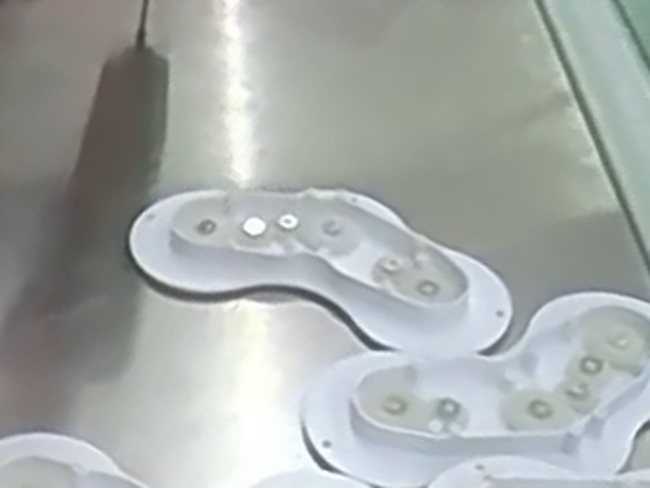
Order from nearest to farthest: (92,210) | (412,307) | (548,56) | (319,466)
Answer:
(319,466)
(412,307)
(92,210)
(548,56)

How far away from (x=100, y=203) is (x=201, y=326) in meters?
0.08

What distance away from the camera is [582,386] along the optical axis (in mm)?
461

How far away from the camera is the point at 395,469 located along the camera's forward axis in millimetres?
427

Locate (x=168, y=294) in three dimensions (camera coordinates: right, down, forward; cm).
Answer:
(-6.1, 2.0, 49.1)

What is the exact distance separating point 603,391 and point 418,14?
313 mm

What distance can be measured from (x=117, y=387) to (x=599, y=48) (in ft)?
1.10

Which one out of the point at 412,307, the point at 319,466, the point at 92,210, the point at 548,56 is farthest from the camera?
the point at 548,56

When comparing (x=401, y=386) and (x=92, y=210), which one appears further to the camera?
(x=92, y=210)

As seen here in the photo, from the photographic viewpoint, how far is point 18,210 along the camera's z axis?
52.0cm

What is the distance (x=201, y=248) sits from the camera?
0.50 m

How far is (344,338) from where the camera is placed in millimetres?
472

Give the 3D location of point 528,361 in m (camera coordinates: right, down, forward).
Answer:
(0.073, 0.042, 0.462)

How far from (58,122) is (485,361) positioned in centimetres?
23.4

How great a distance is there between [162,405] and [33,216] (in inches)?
4.46

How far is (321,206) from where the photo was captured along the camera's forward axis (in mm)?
518

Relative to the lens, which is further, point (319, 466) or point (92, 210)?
point (92, 210)

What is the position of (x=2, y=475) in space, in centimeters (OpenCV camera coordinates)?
(-10.4, 7.5, 40.2)

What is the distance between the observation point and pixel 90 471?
0.41 meters

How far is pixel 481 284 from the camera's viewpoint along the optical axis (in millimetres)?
496

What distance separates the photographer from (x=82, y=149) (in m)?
0.56

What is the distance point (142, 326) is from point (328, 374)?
0.247 feet

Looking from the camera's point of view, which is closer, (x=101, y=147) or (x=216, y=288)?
(x=216, y=288)
